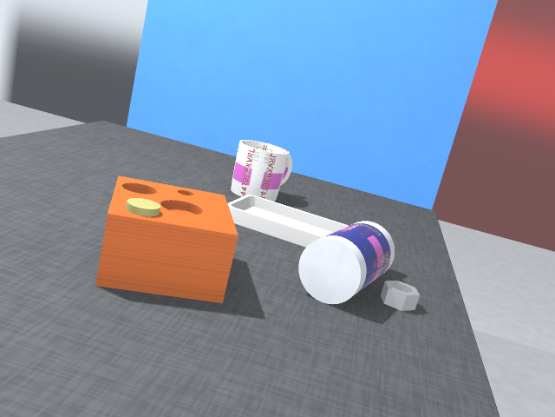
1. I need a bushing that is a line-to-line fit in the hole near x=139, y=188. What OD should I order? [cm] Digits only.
3
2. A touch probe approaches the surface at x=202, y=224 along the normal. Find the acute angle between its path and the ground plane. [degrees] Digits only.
89
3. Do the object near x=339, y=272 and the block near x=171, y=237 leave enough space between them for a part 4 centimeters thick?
Yes.
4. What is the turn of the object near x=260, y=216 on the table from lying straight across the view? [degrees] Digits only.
19
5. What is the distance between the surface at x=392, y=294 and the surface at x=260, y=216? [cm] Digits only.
20
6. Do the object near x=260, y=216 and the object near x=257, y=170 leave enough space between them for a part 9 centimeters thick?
No.
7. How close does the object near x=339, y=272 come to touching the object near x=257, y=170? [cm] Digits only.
21
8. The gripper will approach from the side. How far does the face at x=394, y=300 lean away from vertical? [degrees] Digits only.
0
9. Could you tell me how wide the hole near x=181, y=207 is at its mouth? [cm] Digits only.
4
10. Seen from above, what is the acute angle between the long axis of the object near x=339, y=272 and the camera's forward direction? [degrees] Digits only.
24
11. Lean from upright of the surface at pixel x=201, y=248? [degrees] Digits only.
0
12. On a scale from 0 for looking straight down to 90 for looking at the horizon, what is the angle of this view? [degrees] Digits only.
75
